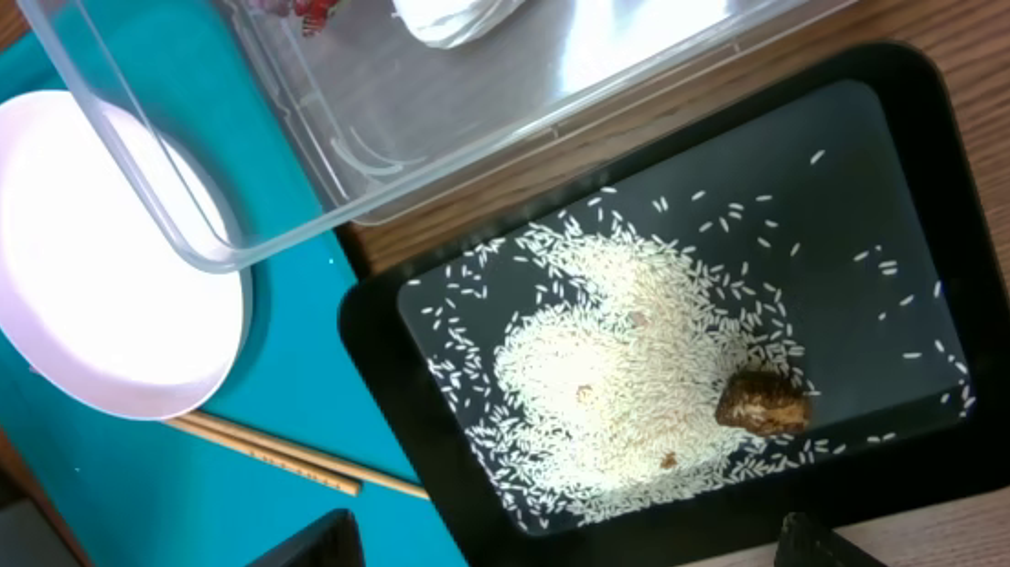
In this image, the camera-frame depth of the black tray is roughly 243 millimeters.
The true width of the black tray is 275 millimeters.
